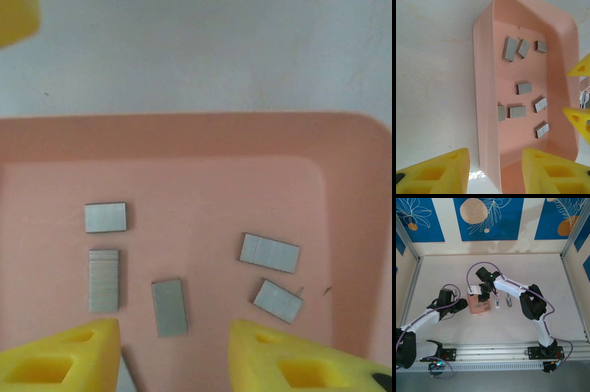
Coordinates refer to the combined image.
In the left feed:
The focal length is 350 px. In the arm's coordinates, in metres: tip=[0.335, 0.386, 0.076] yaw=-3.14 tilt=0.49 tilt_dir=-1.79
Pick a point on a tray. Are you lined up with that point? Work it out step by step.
Tray: at (365, 195)
Going straight down, the gripper lands at: (158, 289)
Offset right in the image: about 0.080 m
Offset up in the image: about 0.041 m
Image right, in the arm's axes = (cos(yaw), sin(yaw)) = (cos(-3.14), sin(-3.14)) = (-1.000, -0.002)
Image up, in the arm's axes = (-sin(yaw), cos(yaw)) = (0.002, -1.000)
Move = offset right * image right + offset up * image up = 0.080 * (-1.000, -0.002) + 0.041 * (0.002, -1.000) = (-0.080, -0.041) m
Goal = tip + move = (0.335, 0.386) + (-0.080, -0.041) = (0.255, 0.345) m
Length of the move = sqrt((-0.080)^2 + (-0.041)^2) = 0.090 m
Lined up (within 0.02 m)? 0.090 >= 0.02, so no
